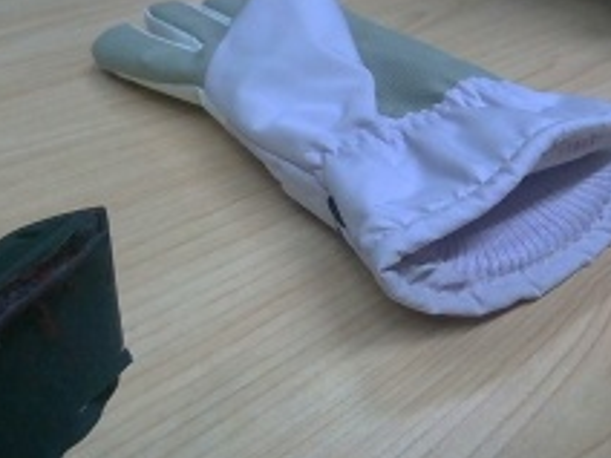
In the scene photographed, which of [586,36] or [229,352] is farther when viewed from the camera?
[586,36]

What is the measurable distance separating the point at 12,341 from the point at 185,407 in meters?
0.095

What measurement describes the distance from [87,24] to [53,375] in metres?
0.337

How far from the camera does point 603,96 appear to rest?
0.894 ft

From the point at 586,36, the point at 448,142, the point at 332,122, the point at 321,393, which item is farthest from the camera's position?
the point at 586,36

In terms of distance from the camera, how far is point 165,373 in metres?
0.165

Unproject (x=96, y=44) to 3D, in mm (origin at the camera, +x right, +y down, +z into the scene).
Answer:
(-97, -87, 302)

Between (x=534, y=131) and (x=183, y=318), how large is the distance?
0.364ft

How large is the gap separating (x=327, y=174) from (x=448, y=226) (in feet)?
0.139

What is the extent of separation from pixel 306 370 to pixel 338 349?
0.034 ft

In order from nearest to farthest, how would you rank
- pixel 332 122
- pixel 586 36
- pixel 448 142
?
pixel 448 142
pixel 332 122
pixel 586 36

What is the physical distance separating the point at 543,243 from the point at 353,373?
6.9 centimetres

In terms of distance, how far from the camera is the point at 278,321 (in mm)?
177

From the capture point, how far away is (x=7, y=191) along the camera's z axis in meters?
0.235

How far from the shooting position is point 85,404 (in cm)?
8.0

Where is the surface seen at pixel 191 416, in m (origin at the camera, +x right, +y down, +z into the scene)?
(-0.027, 0.045, 0.154)

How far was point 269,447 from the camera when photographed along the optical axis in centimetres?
14.5

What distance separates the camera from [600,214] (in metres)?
0.190

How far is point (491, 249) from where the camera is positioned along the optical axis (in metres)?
0.175

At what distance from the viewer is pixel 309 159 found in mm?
194

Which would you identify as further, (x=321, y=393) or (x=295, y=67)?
(x=295, y=67)

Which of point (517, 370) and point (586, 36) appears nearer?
point (517, 370)

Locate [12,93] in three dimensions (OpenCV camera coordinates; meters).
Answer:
(-0.134, -0.063, 0.300)
